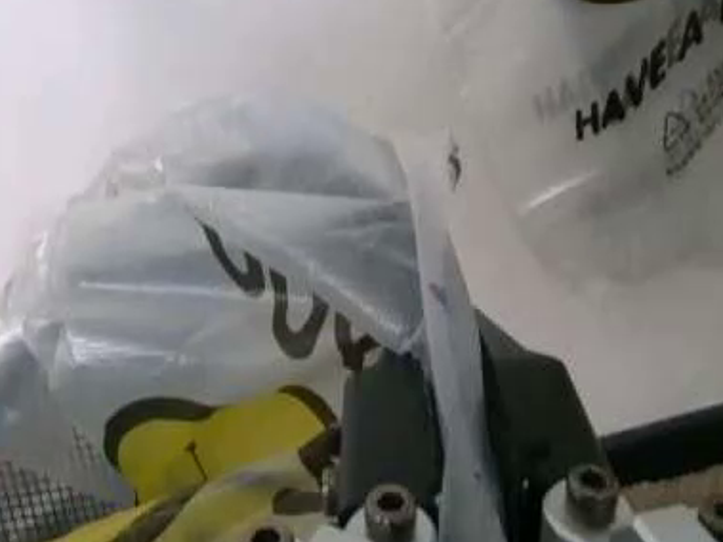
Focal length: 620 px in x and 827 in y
If I drew a straight line from the spot at pixel x=304, y=296 to the spot at pixel x=315, y=205, how long would it be, in centimeters? Just the number. 1.7
Estimate depth: the spot at pixel x=304, y=296. In centimeters, please. Just the number. 14.7
How much distance separates the camera from the spot at pixel x=105, y=8, in centimeters? Just the number. 48.4
